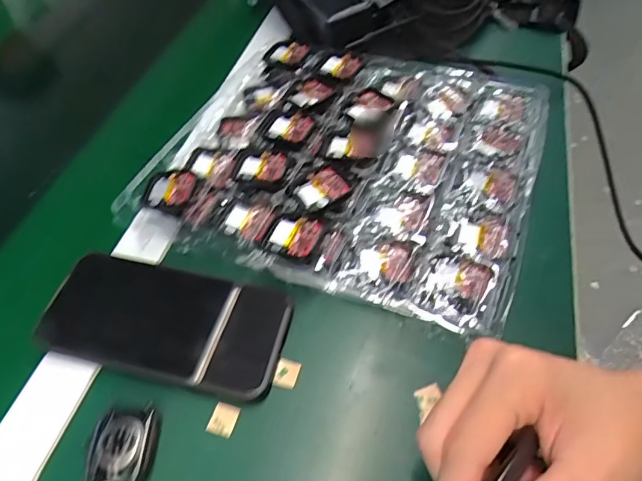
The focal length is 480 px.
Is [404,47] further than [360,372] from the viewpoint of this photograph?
Yes

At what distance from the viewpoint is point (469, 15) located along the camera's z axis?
0.485 m

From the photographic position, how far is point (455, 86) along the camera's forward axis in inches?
17.10

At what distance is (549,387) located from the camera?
0.217 meters

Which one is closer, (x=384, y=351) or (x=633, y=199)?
(x=384, y=351)

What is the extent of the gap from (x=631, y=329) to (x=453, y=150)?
0.918m

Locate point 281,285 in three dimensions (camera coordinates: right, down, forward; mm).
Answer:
(-28, 31, 336)

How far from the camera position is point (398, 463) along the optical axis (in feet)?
0.890

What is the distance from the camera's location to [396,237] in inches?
13.46

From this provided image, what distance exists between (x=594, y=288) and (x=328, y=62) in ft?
3.112

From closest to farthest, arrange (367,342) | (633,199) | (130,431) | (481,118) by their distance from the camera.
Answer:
(130,431)
(367,342)
(481,118)
(633,199)

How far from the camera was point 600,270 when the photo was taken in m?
1.109

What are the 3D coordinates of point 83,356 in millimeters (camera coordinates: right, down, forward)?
(-154, 75, 310)

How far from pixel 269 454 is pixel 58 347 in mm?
152

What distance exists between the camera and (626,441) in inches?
8.26

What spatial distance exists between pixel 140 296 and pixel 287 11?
362 mm

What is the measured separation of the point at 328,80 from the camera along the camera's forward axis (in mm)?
445

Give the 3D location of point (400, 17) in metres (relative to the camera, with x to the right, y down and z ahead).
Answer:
(0.081, -0.227, 0.487)

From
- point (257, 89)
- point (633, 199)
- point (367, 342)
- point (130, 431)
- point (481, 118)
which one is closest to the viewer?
point (130, 431)

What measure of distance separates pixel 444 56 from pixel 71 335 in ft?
1.391

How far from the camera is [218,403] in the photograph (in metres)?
0.295

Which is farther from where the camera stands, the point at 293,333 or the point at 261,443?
the point at 293,333

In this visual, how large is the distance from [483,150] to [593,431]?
24.1 centimetres
